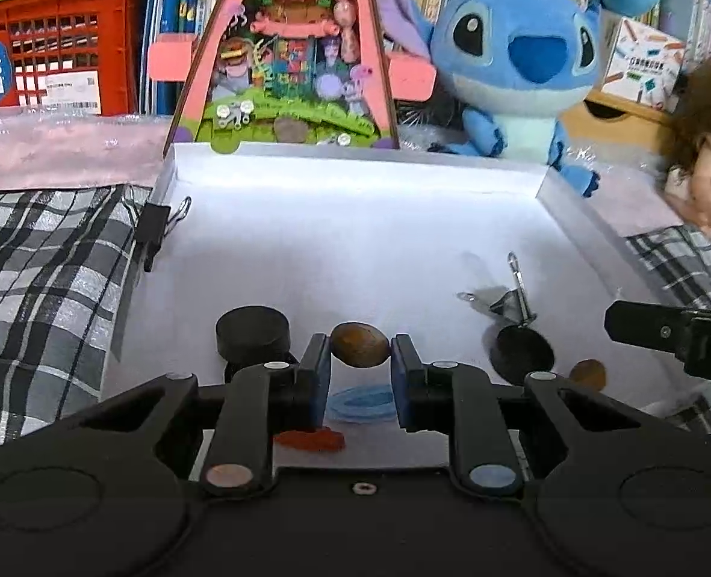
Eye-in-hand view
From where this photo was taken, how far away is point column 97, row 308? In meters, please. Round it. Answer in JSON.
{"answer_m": 0.20}
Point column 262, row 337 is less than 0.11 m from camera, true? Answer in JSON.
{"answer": false}
